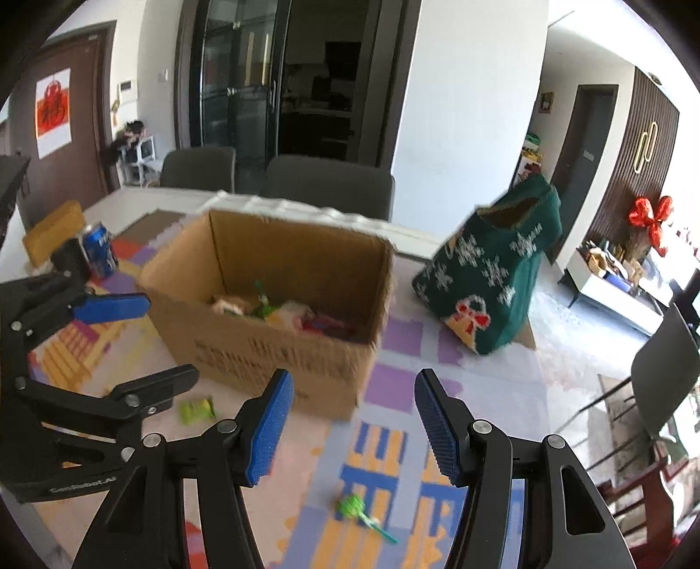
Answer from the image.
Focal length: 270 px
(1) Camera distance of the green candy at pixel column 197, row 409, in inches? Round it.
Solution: around 10 inches
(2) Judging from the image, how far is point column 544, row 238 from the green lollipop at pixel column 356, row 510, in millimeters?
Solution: around 365 millimeters
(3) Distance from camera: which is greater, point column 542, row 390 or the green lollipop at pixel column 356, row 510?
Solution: point column 542, row 390
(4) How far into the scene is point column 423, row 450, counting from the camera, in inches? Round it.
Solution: around 10 inches
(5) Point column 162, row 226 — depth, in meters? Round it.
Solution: around 0.54 meters
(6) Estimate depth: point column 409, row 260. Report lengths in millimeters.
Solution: around 527 millimeters
